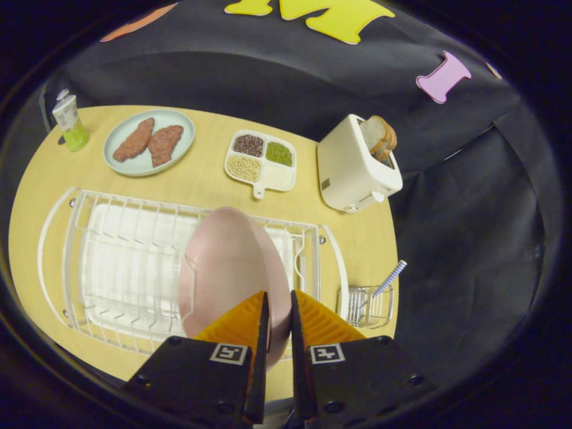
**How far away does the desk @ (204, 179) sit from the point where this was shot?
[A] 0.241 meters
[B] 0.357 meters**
[B]

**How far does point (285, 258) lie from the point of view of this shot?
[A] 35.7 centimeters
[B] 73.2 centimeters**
[A]

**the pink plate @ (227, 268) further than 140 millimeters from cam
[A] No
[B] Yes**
[B]

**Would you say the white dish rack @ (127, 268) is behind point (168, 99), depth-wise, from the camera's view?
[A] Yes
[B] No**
[B]

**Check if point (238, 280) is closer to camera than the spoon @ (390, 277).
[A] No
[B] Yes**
[B]

